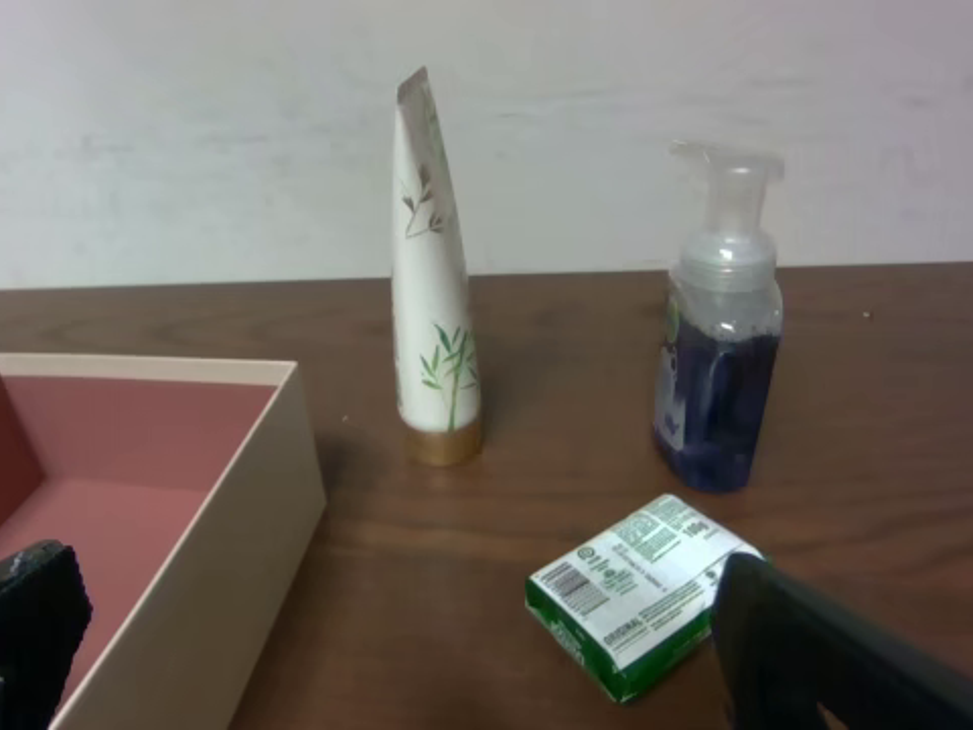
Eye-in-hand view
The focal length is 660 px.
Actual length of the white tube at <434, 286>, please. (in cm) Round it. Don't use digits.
twenty-one centimetres
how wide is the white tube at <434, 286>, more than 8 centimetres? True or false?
false
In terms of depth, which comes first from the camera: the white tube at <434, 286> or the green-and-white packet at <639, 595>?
the green-and-white packet
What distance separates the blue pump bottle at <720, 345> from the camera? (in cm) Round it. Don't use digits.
thirty centimetres
